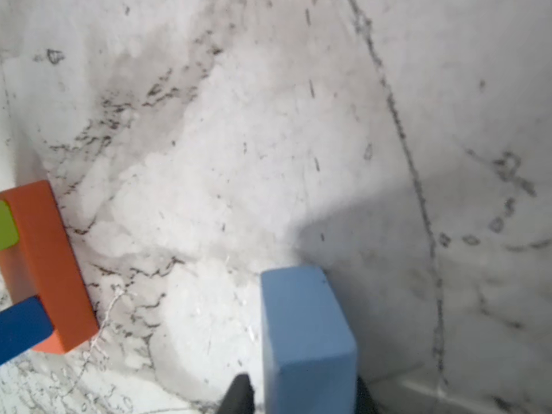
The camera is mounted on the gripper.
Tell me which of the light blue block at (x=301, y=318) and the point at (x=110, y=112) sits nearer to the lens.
It looks like the light blue block at (x=301, y=318) is nearer.
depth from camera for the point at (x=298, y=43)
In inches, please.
The depth is 3.1 inches.
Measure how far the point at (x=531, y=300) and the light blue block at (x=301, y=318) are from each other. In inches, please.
My estimate is 1.7 inches.
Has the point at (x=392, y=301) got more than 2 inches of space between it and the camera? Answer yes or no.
Yes.
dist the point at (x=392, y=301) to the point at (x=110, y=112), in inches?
approx 3.8 inches
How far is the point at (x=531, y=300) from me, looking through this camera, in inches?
Roughly 2.7 inches from the viewpoint.
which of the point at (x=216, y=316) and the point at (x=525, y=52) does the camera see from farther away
The point at (x=216, y=316), by depth.
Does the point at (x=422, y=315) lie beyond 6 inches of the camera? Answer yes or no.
No.
